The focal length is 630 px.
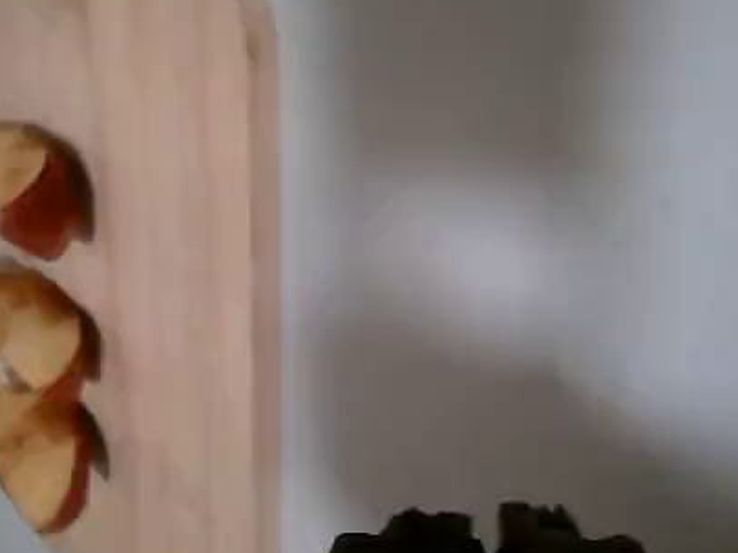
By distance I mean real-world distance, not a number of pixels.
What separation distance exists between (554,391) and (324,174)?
0.061m

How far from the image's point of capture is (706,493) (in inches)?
4.03

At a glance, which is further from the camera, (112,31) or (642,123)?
(112,31)

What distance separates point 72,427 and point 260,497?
74 mm

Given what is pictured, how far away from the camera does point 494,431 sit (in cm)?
12.3

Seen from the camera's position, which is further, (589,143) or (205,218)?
(205,218)

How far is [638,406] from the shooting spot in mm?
104

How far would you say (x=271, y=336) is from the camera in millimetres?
150

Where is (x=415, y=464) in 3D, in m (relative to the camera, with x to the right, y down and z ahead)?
(0.010, 0.041, 0.138)

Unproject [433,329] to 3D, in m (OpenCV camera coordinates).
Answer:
(0.013, 0.010, 0.125)

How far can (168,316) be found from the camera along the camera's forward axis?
16.7 centimetres

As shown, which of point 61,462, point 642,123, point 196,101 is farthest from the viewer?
point 61,462

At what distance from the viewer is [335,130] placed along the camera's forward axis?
12.4 centimetres

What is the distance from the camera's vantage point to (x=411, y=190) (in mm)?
118

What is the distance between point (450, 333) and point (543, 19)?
0.187 ft

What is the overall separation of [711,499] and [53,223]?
15.3 centimetres

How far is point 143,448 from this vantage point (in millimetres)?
196

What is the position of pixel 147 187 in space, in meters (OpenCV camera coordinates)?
(-0.056, -0.023, 0.156)

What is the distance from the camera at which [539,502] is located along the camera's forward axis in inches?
4.75

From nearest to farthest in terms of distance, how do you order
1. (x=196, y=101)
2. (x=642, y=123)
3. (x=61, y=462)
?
(x=642, y=123) < (x=196, y=101) < (x=61, y=462)

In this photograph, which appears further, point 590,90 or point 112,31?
point 112,31

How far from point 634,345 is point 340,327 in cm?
6.1
